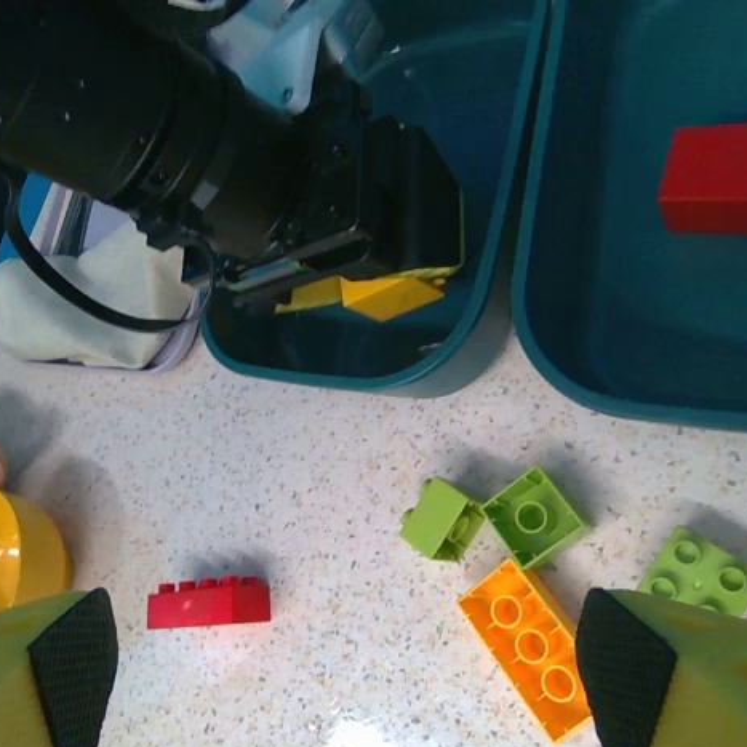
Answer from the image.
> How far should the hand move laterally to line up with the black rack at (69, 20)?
no black rack visible
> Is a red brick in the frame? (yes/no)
yes
